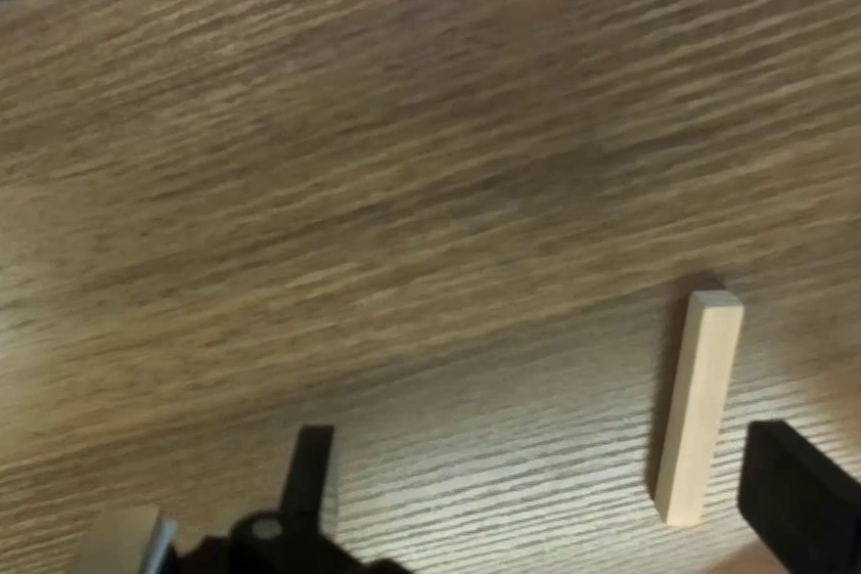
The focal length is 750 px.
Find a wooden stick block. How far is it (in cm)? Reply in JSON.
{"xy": [713, 326], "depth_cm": 18.8}
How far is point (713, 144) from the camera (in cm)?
17.5
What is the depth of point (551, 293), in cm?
19.2
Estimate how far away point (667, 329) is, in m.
0.20
